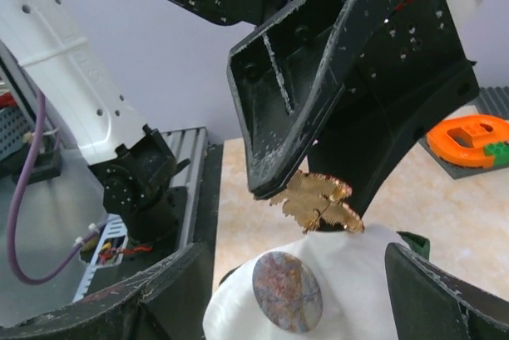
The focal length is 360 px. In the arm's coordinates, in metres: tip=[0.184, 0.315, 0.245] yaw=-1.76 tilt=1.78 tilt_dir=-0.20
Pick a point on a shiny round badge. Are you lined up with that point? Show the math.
Shiny round badge: at (285, 285)
Going straight down, the gripper lands at: (300, 303)
Error right in the image ≈ -0.007 m
Error up in the image ≈ 0.006 m
Image right, in the arm's axes = (cos(yaw), sin(yaw)) = (cos(-1.76), sin(-1.76)) = (-0.188, -0.982)
Image up, in the arm's axes = (-sin(yaw), cos(yaw)) = (0.982, -0.188)
Move = error right × image right + error up × image up = -0.007 × (-0.188, -0.982) + 0.006 × (0.982, -0.188) = (0.007, 0.006) m
New position = tip + move = (0.184, 0.315) + (0.007, 0.006) = (0.191, 0.321) m
Distance to move = √(0.007² + 0.006²) = 0.009 m
Lined up (within 0.02 m)? 0.009 < 0.02, so yes
